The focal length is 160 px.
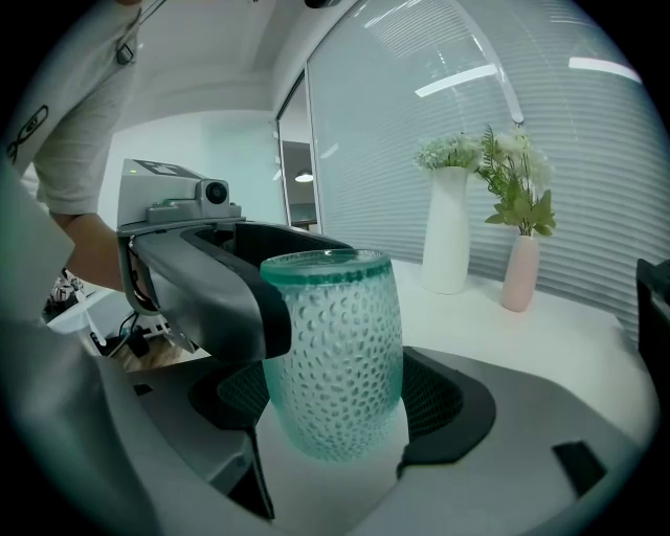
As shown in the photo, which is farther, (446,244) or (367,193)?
(367,193)

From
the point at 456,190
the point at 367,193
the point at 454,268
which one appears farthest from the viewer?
the point at 367,193

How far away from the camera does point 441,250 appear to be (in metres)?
0.27

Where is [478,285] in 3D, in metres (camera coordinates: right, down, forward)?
(0.330, 0.038, 0.294)

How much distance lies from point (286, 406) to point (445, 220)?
1.077ft

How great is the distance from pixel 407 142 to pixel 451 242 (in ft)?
1.64

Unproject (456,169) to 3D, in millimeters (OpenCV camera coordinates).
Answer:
(204, -170, 204)

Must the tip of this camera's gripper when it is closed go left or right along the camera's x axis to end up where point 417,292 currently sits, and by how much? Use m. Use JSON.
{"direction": "right", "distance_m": 0.173}

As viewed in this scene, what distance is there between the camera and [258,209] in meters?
1.75

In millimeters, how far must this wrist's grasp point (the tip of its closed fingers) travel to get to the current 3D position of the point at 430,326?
175

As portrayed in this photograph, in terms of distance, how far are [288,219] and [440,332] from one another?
2058mm

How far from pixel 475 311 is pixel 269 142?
2413 mm

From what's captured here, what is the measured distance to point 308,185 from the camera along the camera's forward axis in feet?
6.37

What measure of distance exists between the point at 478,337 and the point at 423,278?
17.5cm

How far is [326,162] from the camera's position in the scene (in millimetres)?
944

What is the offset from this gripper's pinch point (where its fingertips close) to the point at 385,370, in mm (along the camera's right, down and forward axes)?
(29, -7, -43)

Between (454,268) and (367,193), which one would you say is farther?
(367,193)

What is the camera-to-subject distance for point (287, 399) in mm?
60

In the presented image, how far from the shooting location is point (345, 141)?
743 millimetres

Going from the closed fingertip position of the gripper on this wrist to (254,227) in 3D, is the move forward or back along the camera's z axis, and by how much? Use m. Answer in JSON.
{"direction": "forward", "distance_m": 0.021}

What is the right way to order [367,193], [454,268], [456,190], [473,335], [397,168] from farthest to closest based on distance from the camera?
[367,193], [397,168], [454,268], [456,190], [473,335]

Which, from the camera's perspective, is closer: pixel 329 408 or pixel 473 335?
pixel 329 408

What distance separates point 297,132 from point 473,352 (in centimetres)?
253.9

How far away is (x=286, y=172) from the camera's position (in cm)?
179.6

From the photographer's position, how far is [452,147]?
0.576ft

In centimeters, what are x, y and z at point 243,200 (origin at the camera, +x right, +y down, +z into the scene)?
(-111.0, -81.2, 163.0)

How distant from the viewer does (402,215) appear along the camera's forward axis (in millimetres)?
607
